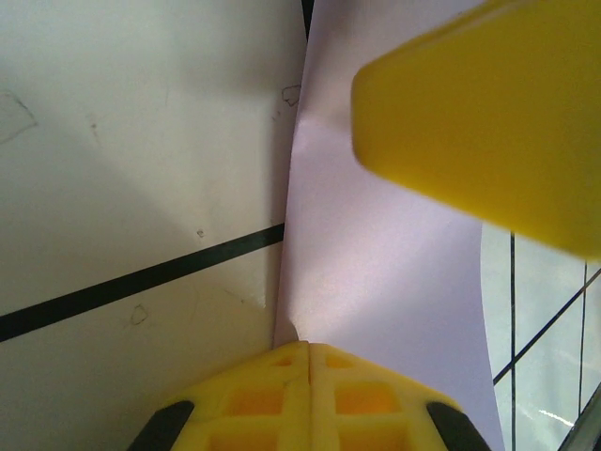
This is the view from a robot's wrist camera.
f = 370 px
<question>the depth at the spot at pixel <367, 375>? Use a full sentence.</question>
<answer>From the viewpoint of this photo, the spot at pixel <367, 375> is 7.3cm away.</answer>
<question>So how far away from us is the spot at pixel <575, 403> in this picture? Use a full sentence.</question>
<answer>From the viewpoint of this photo, the spot at pixel <575, 403> is 24.9cm away.</answer>
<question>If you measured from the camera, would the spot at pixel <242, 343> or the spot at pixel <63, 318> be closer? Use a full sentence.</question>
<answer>Comparing the spot at pixel <242, 343> and the spot at pixel <63, 318>, the smaller distance from the camera belongs to the spot at pixel <63, 318>.</answer>
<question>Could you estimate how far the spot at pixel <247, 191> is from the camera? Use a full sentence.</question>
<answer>From where the picture was taken, the spot at pixel <247, 191> is about 8.0cm away.</answer>
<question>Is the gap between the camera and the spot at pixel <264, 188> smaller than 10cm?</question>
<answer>yes</answer>
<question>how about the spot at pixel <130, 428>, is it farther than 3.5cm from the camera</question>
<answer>yes</answer>
